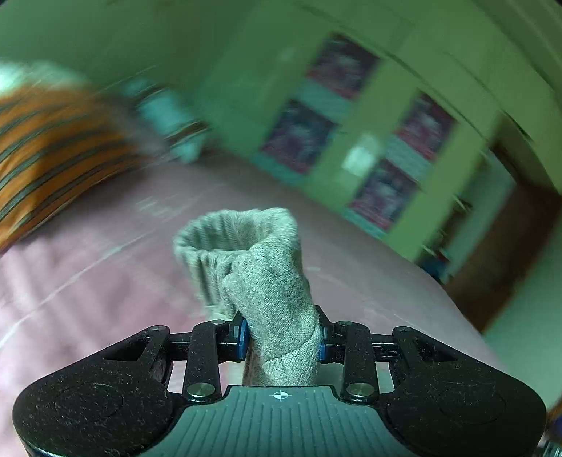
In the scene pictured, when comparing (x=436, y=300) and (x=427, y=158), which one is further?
(x=427, y=158)

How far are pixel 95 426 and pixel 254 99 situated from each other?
1.88m

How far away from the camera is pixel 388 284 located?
772 mm

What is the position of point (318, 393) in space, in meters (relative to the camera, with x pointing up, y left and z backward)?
(-0.041, -0.010, -0.059)

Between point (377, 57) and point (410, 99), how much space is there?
378 millimetres

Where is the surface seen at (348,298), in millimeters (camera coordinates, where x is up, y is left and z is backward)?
(-139, -135, -522)

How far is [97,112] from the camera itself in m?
0.35

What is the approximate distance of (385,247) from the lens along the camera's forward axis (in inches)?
52.12

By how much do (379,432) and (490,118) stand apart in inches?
98.44

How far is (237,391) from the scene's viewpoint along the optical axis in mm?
60

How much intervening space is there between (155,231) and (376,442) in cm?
38.7

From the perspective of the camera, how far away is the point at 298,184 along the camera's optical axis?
1860 mm

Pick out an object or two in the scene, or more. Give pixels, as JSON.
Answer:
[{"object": "orange striped pillow", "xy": [51, 150]}, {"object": "grey knit pants", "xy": [266, 281]}]

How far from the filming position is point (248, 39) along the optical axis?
1.52 m

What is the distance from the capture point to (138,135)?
0.62 m

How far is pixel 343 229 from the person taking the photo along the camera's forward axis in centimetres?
110.4

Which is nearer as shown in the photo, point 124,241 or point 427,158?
point 124,241

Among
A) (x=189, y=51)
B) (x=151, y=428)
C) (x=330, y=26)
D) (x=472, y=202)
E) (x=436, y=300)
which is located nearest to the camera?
(x=151, y=428)
